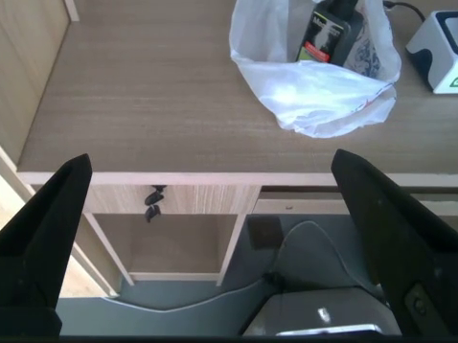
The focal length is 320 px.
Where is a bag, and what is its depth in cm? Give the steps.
Pixel: (327, 99)
Edge pixels: (239, 68), (400, 68)
Size in pixels = 400 - 239 = 161 px
Physical size: about 19.9 cm
Depth = focal length * physical size / size in pixels = 320 * 19.9 / 161 = 39.6 cm
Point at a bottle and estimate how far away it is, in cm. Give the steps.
Pixel: (335, 22)
Edge pixels: (309, 22), (355, 39)
Size in pixels = sqrt((355 - 309)^2 + (39 - 22)^2) = 49 px
Physical size: about 6.3 cm
Depth = focal length * physical size / size in pixels = 320 * 6.3 / 49 = 41.1 cm
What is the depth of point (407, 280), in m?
0.087
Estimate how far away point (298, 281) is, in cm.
99.4
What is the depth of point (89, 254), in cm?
69.0
